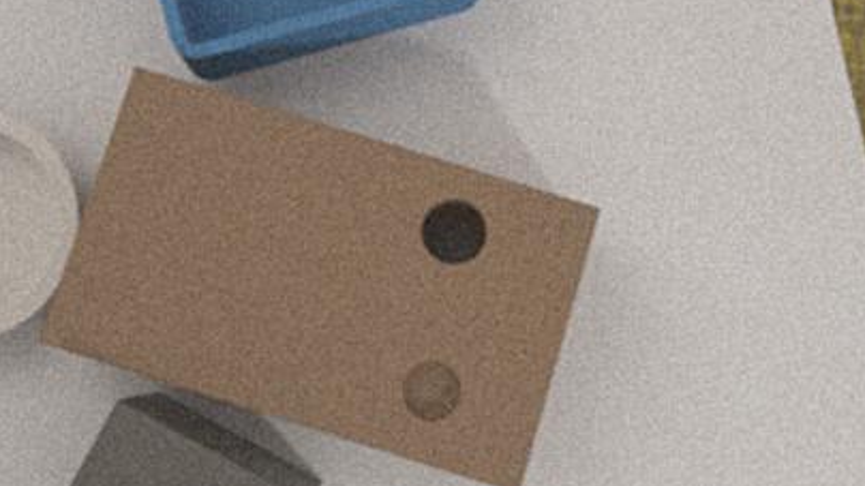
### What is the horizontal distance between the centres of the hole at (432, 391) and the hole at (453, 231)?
approximately 4 centimetres

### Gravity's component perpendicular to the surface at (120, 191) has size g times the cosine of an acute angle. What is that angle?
approximately 0 deg

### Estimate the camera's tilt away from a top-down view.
approximately 6 deg

